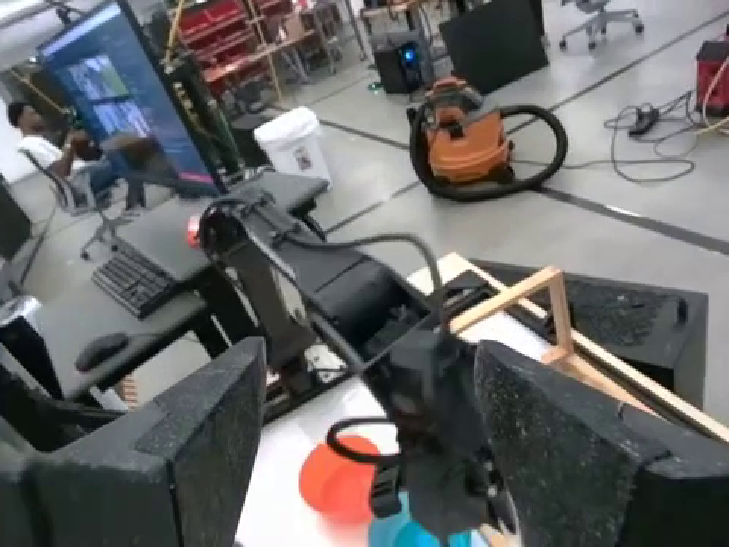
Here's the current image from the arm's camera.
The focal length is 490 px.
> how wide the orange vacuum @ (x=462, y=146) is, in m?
0.671 meters
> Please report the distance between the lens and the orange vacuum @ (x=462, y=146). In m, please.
3.379 meters
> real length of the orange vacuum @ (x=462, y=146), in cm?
103.4 centimeters
